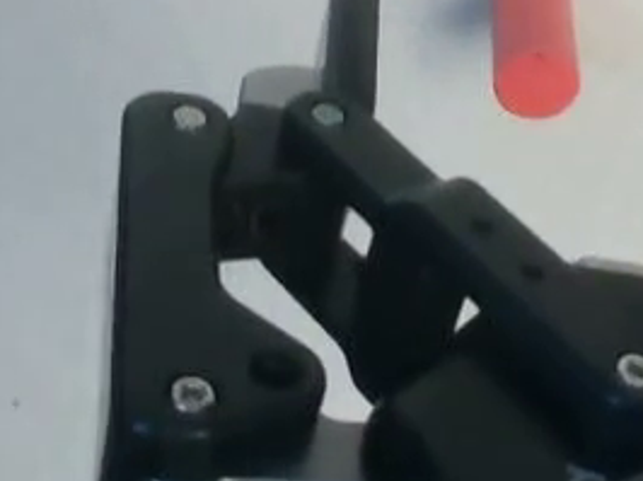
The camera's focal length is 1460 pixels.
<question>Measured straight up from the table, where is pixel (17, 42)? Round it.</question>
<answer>Measured up from the table, pixel (17, 42) is at 0 cm.</answer>
